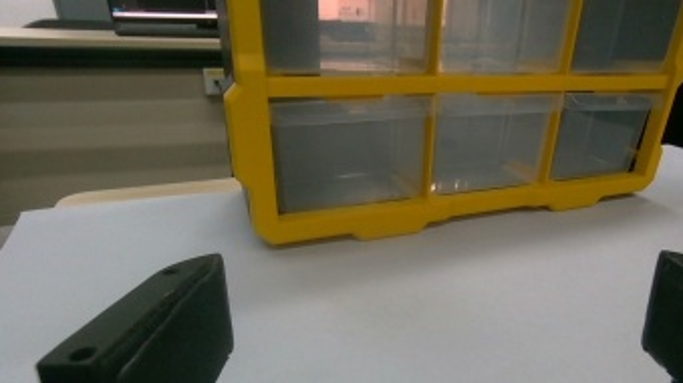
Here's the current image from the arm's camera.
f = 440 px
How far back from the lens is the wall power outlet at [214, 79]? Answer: Around 139.3 centimeters.
